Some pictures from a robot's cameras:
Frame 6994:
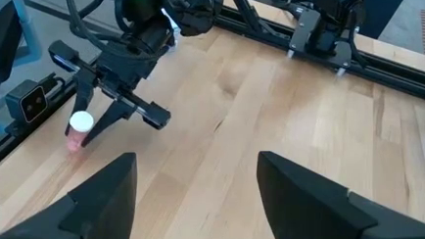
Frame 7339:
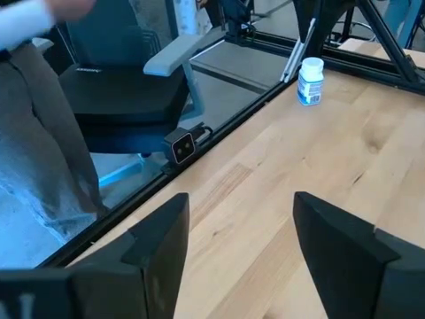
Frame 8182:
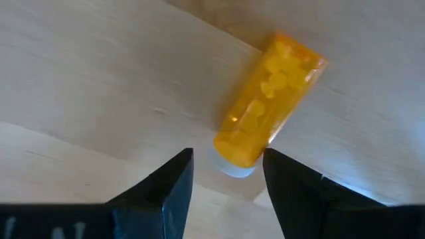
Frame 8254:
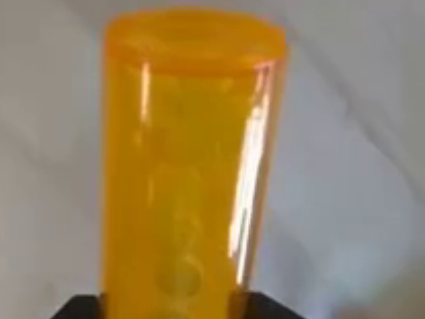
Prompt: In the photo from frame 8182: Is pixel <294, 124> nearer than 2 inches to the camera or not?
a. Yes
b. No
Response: b

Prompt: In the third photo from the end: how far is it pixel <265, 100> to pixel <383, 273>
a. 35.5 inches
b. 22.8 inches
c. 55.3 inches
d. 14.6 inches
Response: b

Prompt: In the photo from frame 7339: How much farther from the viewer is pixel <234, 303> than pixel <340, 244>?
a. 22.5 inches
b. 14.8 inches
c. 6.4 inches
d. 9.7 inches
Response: d

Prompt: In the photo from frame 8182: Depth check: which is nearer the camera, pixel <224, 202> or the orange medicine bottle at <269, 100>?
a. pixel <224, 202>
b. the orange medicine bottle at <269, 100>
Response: b

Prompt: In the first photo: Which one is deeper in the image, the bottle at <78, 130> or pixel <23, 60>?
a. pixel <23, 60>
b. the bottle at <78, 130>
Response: a

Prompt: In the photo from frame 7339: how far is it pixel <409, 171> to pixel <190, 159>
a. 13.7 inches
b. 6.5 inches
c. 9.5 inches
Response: a

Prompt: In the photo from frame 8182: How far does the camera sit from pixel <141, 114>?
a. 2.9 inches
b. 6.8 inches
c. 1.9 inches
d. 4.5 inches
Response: d

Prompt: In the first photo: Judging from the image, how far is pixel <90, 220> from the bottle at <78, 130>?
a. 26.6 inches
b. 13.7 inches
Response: b

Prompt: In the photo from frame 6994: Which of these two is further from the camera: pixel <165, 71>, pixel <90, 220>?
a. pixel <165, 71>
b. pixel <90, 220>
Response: a

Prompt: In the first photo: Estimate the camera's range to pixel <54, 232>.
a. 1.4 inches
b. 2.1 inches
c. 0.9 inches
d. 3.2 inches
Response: b

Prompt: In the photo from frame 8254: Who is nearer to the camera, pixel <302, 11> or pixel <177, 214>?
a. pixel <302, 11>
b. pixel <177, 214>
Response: b

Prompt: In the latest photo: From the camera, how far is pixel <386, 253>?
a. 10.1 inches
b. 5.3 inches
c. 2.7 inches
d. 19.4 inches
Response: a

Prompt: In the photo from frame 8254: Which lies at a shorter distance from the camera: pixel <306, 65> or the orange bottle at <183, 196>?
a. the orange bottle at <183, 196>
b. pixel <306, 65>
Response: a

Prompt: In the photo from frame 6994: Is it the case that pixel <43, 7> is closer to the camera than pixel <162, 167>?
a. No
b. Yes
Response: a

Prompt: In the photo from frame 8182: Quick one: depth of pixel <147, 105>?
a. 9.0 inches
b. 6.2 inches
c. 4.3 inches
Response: c

